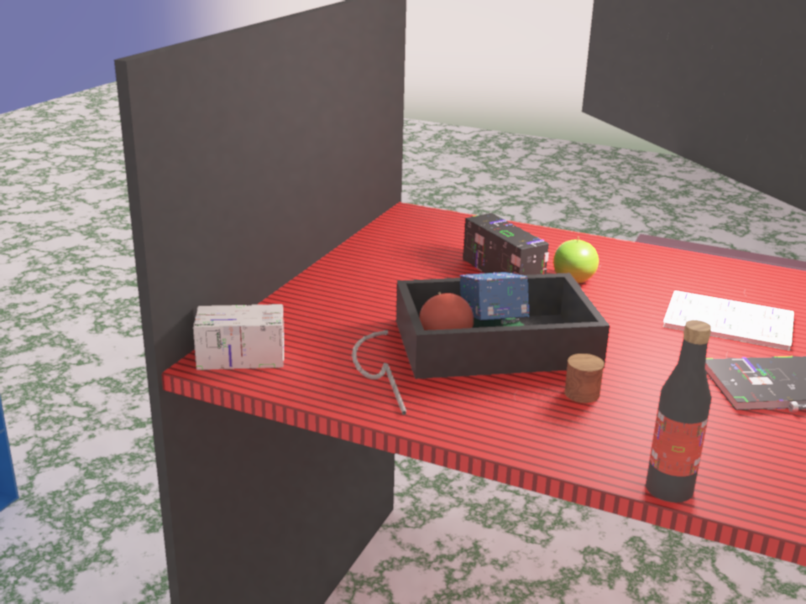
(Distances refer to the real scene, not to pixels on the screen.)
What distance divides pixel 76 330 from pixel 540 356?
2.419 m

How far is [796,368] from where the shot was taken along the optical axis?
4.804 ft

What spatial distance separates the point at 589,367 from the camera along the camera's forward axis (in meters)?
1.372

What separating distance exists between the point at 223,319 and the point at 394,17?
0.831m

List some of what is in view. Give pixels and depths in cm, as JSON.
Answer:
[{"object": "book", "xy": [733, 320], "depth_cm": 162.3}]

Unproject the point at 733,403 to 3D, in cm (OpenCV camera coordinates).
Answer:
(48.3, 14.9, 138.7)

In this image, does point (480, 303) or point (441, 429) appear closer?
point (441, 429)

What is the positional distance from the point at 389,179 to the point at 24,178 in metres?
3.517

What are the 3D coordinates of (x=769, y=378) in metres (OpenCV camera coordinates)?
(0.554, 0.116, 1.434)

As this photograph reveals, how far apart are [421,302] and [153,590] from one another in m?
1.130

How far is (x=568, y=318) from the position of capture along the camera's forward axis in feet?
5.245

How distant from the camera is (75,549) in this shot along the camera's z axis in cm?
236.9

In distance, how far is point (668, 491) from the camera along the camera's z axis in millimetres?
1169

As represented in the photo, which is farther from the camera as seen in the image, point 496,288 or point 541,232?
point 541,232

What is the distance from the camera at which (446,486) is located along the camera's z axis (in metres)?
2.644

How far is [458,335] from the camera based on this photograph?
1414 millimetres

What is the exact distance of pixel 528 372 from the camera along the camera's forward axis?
1.461 meters
